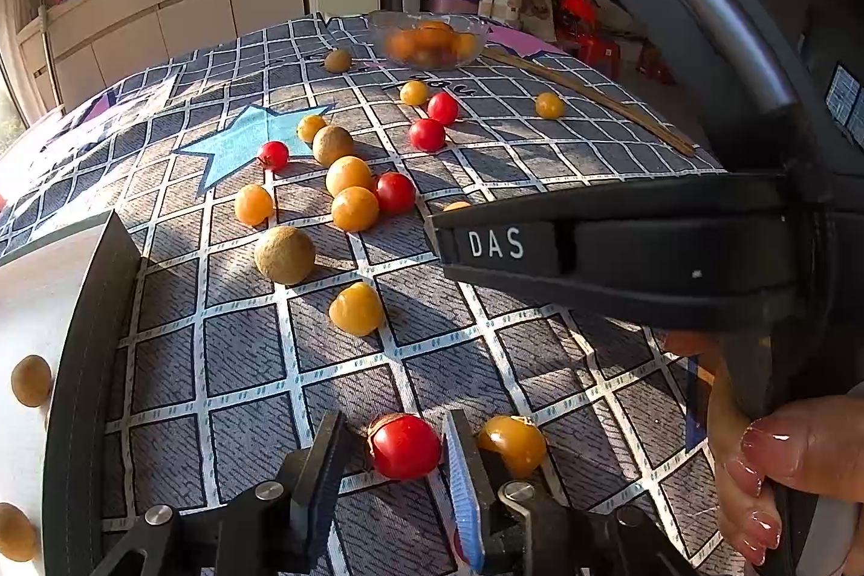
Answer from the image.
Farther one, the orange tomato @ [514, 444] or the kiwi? The kiwi.
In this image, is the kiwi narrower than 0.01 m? No.
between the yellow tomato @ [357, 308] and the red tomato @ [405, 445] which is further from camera The yellow tomato.
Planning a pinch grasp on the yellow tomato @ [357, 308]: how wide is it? 0.020 m.
